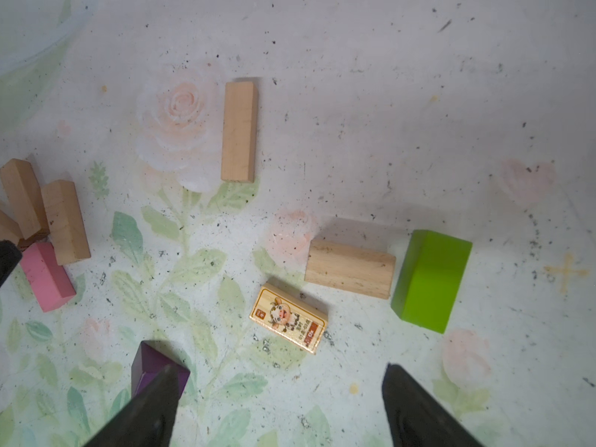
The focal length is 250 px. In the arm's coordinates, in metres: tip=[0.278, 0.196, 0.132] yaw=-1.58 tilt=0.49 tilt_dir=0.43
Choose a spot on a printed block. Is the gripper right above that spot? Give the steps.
Printed block: pixel (288, 323)
Going straight down, the gripper lands at: (310, 296)
Gap right in the picture ≈ -0.015 m
Gap up in the picture ≈ -0.018 m
Picture right, in the arm's axes = (cos(yaw), sin(yaw)) = (cos(-1.58), sin(-1.58)) = (-0.009, -1.000)
Picture up, in the arm's axes = (-sin(yaw), cos(yaw)) = (1.000, -0.009)
Move = gap right × picture right + gap up × picture up = -0.015 × (-0.009, -1.000) + (-0.018) × (1.000, -0.009) = (-0.018, 0.015) m
Target = tip + move = (0.278, 0.196) + (-0.018, 0.015) = (0.260, 0.211) m
Distance to move = √((-0.018)² + 0.015²) = 0.023 m
Lined up (within 0.02 m)? 0.023 ≥ 0.02, so no
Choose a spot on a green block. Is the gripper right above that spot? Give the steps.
Green block: pixel (432, 280)
Going straight down, the gripper lands at: (310, 296)
Gap right in the picture ≈ 0.085 m
Gap up in the picture ≈ 0.021 m
Picture right, in the arm's axes = (cos(yaw), sin(yaw)) = (cos(-1.58), sin(-1.58)) = (-0.009, -1.000)
Picture up, in the arm's axes = (-sin(yaw), cos(yaw)) = (1.000, -0.009)
Move = gap right × picture right + gap up × picture up = 0.085 × (-0.009, -1.000) + 0.021 × (1.000, -0.009) = (0.020, -0.085) m
Target = tip + move = (0.278, 0.196) + (0.020, -0.085) = (0.298, 0.111) m
Distance to move = √(0.020² + (-0.085)²) = 0.087 m
Lined up (within 0.02 m)? 0.087 ≥ 0.02, so no
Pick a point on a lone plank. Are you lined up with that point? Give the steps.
Lone plank: pixel (239, 131)
Going straight down, the gripper lands at: (310, 296)
Gap right in the picture ≈ -0.056 m
Gap up in the picture ≈ 0.127 m
Picture right, in the arm's axes = (cos(yaw), sin(yaw)) = (cos(-1.58), sin(-1.58)) = (-0.009, -1.000)
Picture up, in the arm's axes = (-sin(yaw), cos(yaw)) = (1.000, -0.009)
Move = gap right × picture right + gap up × picture up = -0.056 × (-0.009, -1.000) + 0.127 × (1.000, -0.009) = (0.128, 0.055) m
Target = tip + move = (0.278, 0.196) + (0.128, 0.055) = (0.406, 0.251) m
Distance to move = √(0.128² + 0.055²) = 0.139 m
Lined up (within 0.02 m)? 0.139 ≥ 0.02, so no
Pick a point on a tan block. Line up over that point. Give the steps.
Tan block: pixel (351, 269)
Going straight down, the gripper lands at: (310, 296)
Gap right in the picture ≈ 0.032 m
Gap up in the picture ≈ 0.026 m
Picture right, in the arm's axes = (cos(yaw), sin(yaw)) = (cos(-1.58), sin(-1.58)) = (-0.009, -1.000)
Picture up, in the arm's axes = (-sin(yaw), cos(yaw)) = (1.000, -0.009)
Move = gap right × picture right + gap up × picture up = 0.032 × (-0.009, -1.000) + 0.026 × (1.000, -0.009) = (0.026, -0.032) m
Target = tip + move = (0.278, 0.196) + (0.026, -0.032) = (0.304, 0.164) m
Distance to move = √(0.026² + (-0.032)²) = 0.041 m
Lined up before the move (within 0.02 m)? 0.041 ≥ 0.02, so no
